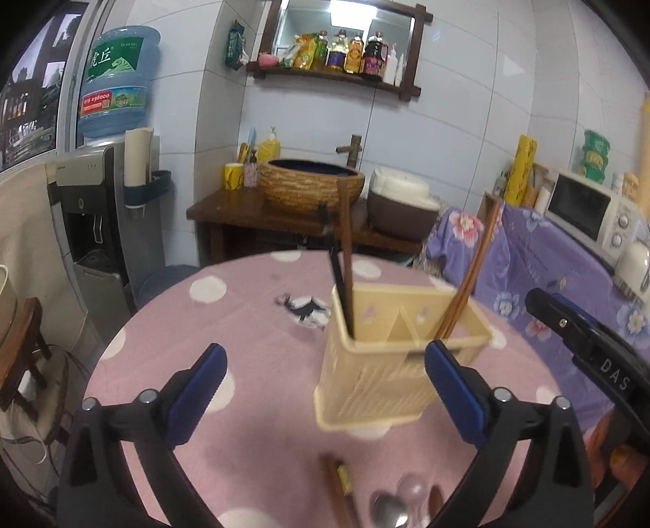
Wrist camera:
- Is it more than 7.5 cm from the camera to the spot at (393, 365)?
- Yes.
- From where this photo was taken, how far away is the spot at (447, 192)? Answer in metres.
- About 1.128 m.
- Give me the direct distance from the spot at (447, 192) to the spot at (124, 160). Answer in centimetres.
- About 136.2 cm.
